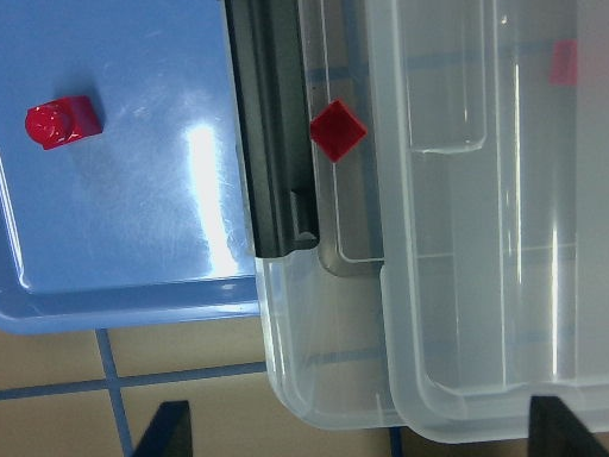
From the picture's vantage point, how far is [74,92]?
0.420 meters

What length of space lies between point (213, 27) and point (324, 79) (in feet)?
0.296

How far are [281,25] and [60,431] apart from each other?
42.6cm

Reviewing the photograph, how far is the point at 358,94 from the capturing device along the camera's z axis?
41.6cm

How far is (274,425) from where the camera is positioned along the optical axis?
19.43 inches

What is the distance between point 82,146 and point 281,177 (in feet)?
0.780

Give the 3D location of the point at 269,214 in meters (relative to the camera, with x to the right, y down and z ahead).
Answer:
(-0.017, -0.007, 0.265)

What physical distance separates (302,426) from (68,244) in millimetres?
253

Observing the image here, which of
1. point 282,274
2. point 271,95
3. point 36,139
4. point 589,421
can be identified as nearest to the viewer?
point 271,95

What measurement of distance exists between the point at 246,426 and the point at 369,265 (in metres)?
0.183

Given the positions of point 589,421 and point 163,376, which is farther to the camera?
point 163,376

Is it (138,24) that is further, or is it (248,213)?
(138,24)

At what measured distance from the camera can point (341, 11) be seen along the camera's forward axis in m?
0.401

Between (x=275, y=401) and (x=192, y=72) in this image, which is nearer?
(x=192, y=72)

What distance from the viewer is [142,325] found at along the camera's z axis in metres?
0.443

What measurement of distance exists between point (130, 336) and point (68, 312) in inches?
2.16

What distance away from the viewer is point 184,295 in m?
0.450

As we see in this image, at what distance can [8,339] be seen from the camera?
0.477 meters

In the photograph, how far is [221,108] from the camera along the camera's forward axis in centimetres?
42.2

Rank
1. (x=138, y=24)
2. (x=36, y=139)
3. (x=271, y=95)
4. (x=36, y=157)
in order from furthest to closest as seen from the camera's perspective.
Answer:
(x=36, y=157) > (x=138, y=24) > (x=36, y=139) > (x=271, y=95)

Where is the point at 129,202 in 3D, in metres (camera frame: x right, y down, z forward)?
(-0.140, -0.021, 0.443)

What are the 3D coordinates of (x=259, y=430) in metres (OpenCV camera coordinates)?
(-0.039, 0.179, 0.495)

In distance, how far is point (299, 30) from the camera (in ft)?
0.821
